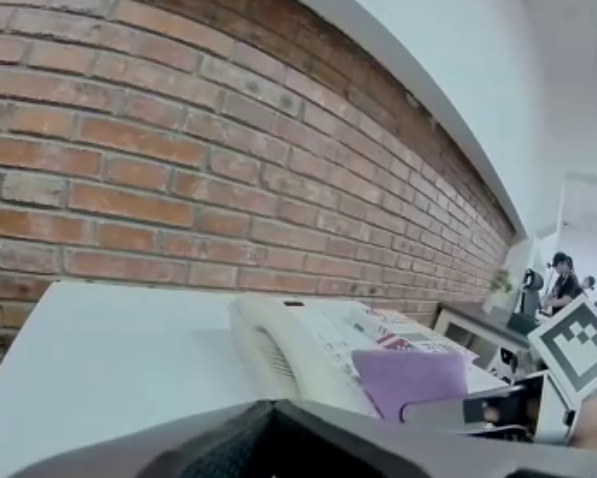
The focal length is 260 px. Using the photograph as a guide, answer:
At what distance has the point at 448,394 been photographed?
195 mm

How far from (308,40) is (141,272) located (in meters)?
0.65

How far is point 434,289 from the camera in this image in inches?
48.26

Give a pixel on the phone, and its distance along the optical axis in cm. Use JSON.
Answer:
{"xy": [300, 339], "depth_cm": 25.4}

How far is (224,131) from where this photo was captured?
1.639ft

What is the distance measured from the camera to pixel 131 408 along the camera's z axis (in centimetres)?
17.4

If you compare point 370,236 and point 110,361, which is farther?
point 370,236

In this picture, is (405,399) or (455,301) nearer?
(405,399)

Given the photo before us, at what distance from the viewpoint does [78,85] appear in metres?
0.33

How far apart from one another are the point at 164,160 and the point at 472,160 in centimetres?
125.3

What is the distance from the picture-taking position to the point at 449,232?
118.9 cm

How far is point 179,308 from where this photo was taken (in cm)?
41.6

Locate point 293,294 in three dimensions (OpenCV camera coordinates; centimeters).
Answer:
(-1.2, 15.0, 68.6)

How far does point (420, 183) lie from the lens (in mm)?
946

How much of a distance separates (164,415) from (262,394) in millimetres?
114

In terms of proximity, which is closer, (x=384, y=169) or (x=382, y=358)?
(x=382, y=358)

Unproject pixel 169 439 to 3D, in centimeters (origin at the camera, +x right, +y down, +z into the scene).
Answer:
(-3.8, 6.1, 5.9)

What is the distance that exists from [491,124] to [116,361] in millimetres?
1382
